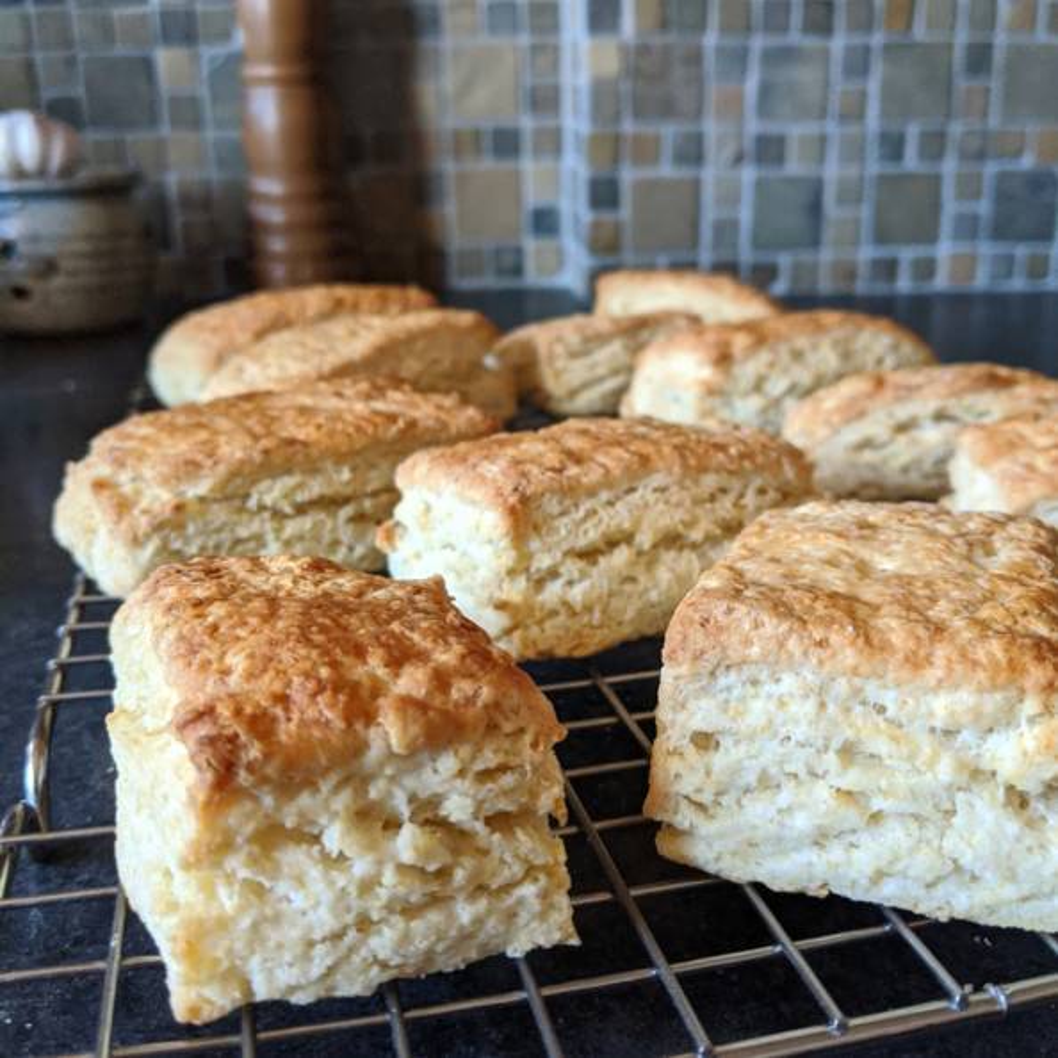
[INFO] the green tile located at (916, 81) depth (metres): 1.2
